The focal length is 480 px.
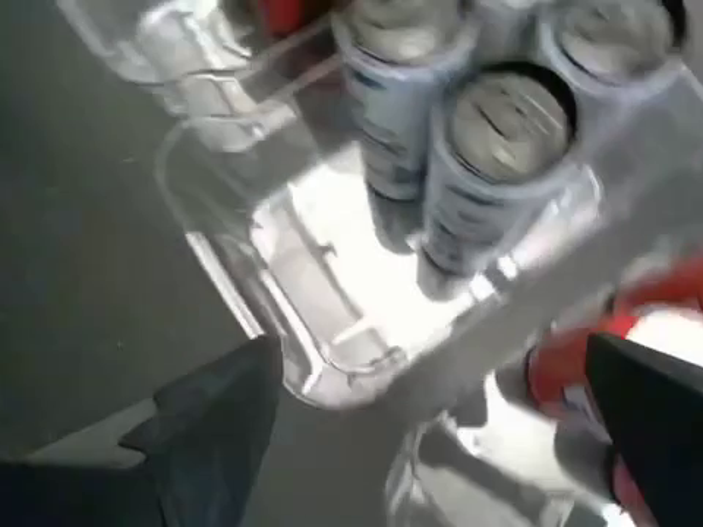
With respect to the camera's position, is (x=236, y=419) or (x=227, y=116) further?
(x=227, y=116)

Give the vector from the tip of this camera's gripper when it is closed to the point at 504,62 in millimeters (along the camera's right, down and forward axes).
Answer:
(41, -99, 75)

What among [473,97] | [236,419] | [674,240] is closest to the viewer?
[236,419]

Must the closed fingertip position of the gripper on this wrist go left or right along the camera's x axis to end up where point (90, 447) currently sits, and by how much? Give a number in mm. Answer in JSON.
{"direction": "left", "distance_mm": 50}

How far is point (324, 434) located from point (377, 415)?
0.036 m

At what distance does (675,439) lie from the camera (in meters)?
0.074

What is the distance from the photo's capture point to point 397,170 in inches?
11.20

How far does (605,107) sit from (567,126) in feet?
0.089

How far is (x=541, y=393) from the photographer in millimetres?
278

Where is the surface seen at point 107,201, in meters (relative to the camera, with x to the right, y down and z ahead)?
(-0.178, -0.046, 0.361)

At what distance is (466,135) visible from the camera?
0.586 ft

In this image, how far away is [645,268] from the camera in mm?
312

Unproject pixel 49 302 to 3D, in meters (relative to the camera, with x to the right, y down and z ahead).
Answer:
(-0.211, 0.027, 0.347)

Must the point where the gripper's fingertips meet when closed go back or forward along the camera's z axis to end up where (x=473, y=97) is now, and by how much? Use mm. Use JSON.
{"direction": "forward", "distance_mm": 74}

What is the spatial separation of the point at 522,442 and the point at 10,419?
337mm

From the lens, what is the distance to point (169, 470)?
6.5cm

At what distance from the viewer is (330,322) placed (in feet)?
1.066

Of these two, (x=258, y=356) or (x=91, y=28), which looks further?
(x=91, y=28)

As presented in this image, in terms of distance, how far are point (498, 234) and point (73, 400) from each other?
296 millimetres

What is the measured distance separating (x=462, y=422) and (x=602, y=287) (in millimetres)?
133

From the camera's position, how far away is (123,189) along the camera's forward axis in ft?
1.186

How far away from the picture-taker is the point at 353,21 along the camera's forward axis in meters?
0.193

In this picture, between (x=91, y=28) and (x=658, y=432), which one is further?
(x=91, y=28)

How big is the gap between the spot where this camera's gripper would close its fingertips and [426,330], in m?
0.214

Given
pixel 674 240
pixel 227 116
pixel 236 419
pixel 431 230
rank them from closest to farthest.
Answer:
1. pixel 236 419
2. pixel 431 230
3. pixel 674 240
4. pixel 227 116

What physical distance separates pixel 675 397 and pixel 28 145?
0.439 m

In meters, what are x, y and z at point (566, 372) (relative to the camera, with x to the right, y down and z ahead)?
(0.109, 0.056, 0.232)
